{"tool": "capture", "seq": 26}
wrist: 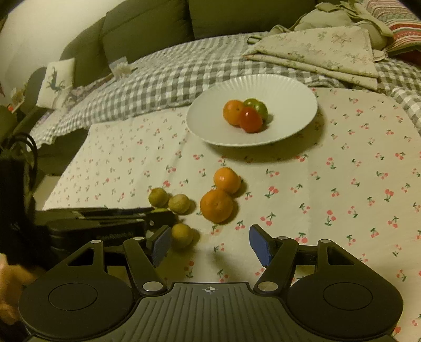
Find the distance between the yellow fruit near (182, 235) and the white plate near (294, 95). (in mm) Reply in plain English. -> Straight-line distance, the yellow fruit near (182, 235) to the white plate near (294, 95): 279 millimeters.
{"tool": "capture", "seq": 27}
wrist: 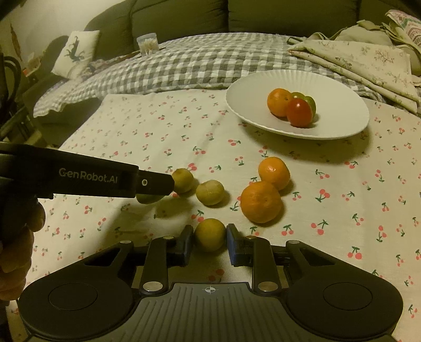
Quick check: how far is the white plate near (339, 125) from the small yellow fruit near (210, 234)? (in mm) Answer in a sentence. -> Measured point to point, the white plate near (339, 125) and the small yellow fruit near (210, 234) are 216 millimeters apart.
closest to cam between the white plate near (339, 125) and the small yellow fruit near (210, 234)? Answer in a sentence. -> Between the white plate near (339, 125) and the small yellow fruit near (210, 234), the lens is nearest to the small yellow fruit.
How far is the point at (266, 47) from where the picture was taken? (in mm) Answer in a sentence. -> The estimated depth of the point at (266, 47) from the camera is 375 millimeters.
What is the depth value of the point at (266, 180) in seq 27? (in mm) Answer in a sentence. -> The range from the camera to the point at (266, 180) in seq 27 is 180 millimeters.
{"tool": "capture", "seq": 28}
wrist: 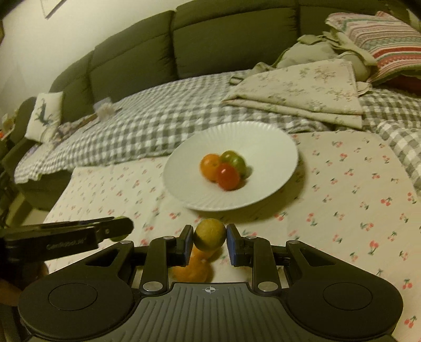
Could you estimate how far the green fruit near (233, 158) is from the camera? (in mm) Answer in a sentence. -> The z-distance from the camera to the green fruit near (233, 158) is 300 millimeters.
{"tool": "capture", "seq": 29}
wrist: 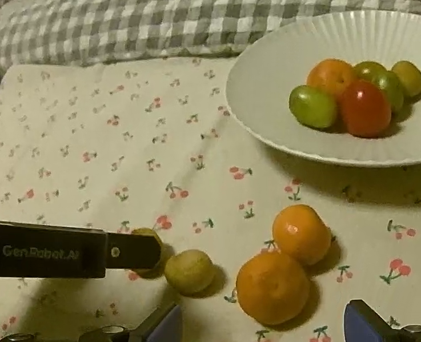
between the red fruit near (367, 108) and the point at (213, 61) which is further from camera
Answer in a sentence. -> Of the red fruit near (367, 108) and the point at (213, 61), the more remote from the camera is the point at (213, 61).
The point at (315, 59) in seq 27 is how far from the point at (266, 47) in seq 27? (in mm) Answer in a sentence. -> The segment joining the point at (266, 47) in seq 27 and the point at (315, 59) in seq 27 has a length of 134 millimeters.
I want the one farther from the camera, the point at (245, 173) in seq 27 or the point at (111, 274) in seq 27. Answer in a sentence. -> Seen from the camera, of the point at (245, 173) in seq 27 and the point at (111, 274) in seq 27 the further one is the point at (245, 173) in seq 27.
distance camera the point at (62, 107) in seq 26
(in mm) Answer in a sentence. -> From the lens, the point at (62, 107) in seq 26 is about 909 millimeters away.
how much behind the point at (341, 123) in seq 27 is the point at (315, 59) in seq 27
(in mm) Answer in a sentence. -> Measured from the camera, the point at (315, 59) in seq 27 sits behind the point at (341, 123) in seq 27 by 80 millimeters.
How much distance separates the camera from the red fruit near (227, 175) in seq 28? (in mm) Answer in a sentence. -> The picture puts the red fruit near (227, 175) in seq 28 at a depth of 272 millimeters.
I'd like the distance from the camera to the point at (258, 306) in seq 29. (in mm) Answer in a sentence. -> Relative to the camera, the point at (258, 306) in seq 29 sits at a depth of 199 millimeters.
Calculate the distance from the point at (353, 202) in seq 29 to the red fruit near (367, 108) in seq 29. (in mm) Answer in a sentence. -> The 3D distance between the point at (353, 202) in seq 29 and the red fruit near (367, 108) in seq 29 comes to 64 millimeters.
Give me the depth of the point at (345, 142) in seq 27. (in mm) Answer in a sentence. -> The point at (345, 142) in seq 27 appears at a camera distance of 217 millimeters.
